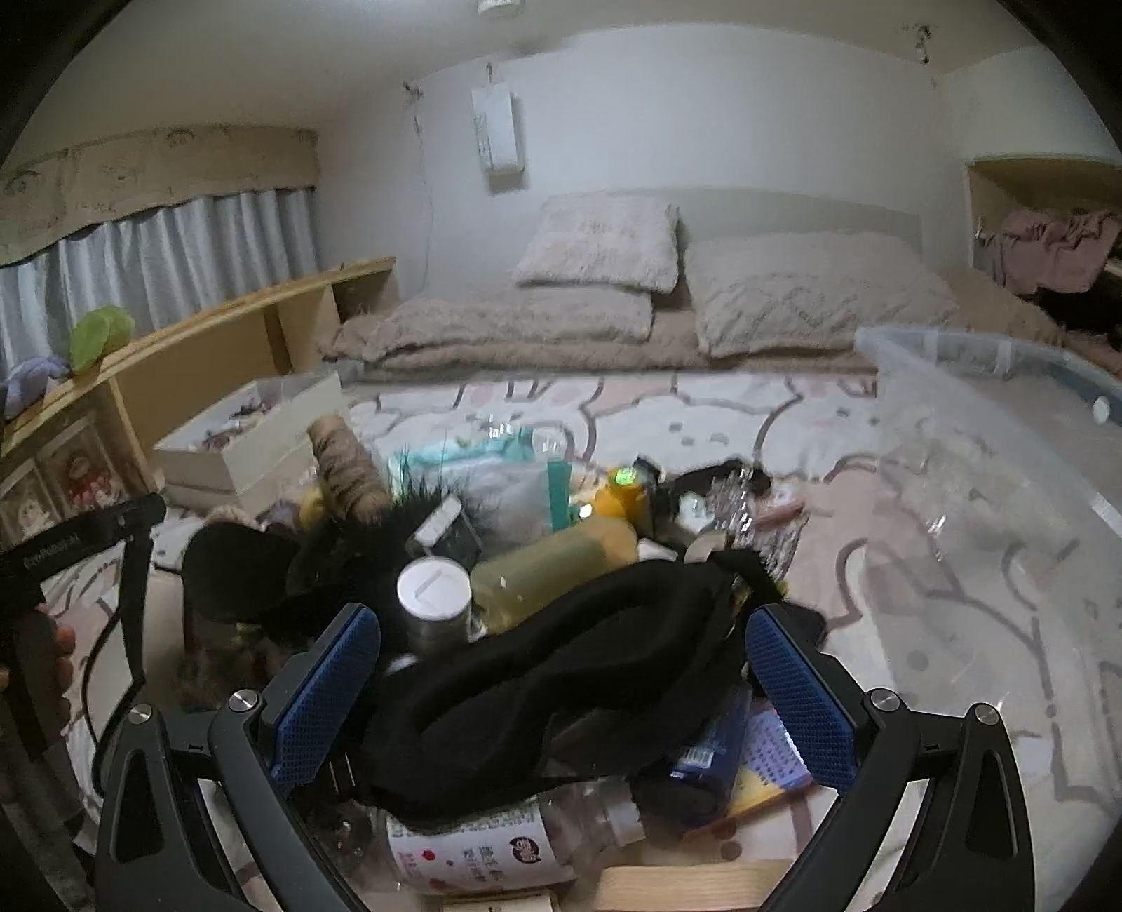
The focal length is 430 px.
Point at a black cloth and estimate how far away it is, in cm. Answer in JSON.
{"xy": [562, 660], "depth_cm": 19.4}
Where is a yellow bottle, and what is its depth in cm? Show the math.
Location: (555, 569)
Opposite edges: (475, 604), (636, 534)
Apparent size = √((636 - 475)² + (604 - 534)²) = 176 px
Physical size ≈ 12.1 cm
Distance = focal length · physical size / apparent size = 430 · 12.1 / 176 = 29.6 cm
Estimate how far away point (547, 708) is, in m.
0.177
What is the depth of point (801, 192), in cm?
88.2
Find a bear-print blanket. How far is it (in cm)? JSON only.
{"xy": [700, 407], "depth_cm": 63.1}
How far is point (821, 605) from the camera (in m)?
0.290
